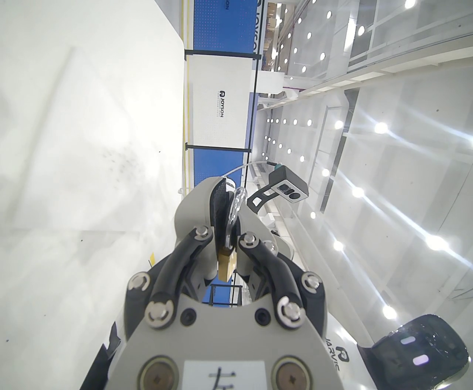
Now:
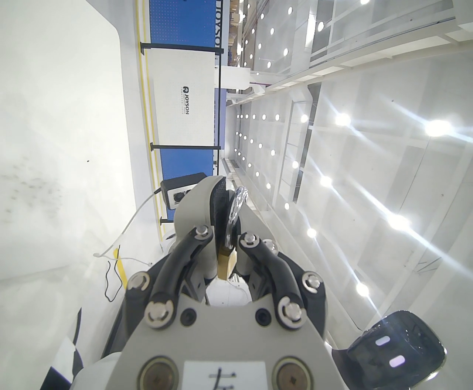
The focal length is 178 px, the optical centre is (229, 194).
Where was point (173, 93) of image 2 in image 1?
[210, 97]
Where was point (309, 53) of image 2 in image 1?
[348, 58]
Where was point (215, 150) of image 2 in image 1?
[245, 153]
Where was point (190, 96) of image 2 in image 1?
[225, 100]
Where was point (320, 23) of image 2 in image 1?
[361, 27]
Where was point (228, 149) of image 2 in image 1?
[256, 153]
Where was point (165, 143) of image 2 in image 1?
[198, 143]
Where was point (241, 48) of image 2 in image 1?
[276, 53]
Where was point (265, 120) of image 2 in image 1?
[296, 125]
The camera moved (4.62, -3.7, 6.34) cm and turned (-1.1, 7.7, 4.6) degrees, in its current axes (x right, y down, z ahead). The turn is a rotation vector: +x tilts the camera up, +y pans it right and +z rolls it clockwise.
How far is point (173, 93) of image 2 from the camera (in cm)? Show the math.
Match in image 1: (210, 97)
Lens distortion: small
Corrected for the turn = (210, 97) rotated by (1.1, -7.7, -4.6) degrees = (177, 93)
Disparity in x = 177 − 173 = 4 px, too small to triangulate
Depth ≈ 265.9 cm
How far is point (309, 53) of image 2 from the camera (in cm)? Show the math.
Match in image 1: (348, 58)
Lens distortion: too large to triangulate
Depth ≈ 604.7 cm
